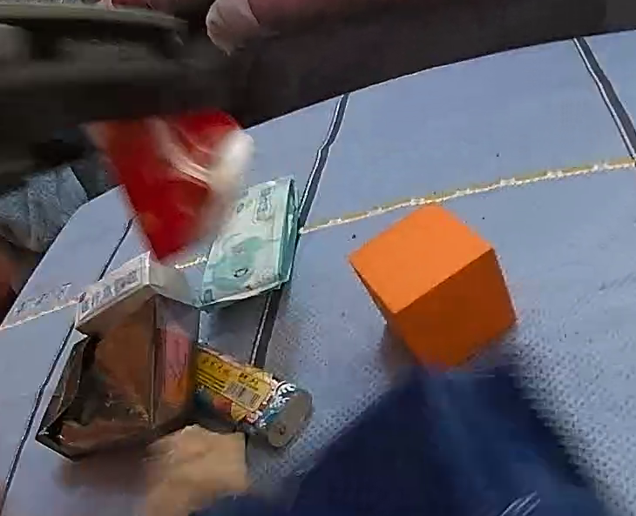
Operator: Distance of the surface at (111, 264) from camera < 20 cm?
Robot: no
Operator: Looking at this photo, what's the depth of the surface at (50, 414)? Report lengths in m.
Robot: The camera sees the surface at (50, 414) at a depth of 0.216 m.
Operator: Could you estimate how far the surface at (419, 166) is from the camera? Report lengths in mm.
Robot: The camera sees the surface at (419, 166) at a depth of 258 mm.
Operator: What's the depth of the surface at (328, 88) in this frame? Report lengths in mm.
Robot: Seen from the camera, the surface at (328, 88) lies at a depth of 642 mm.
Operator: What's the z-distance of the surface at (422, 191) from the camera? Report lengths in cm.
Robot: From the viewpoint of this photo, the surface at (422, 191) is 24.2 cm away.
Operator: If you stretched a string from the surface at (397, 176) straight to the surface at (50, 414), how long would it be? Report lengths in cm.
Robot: Going straight from the surface at (397, 176) to the surface at (50, 414) covers 19.9 cm.
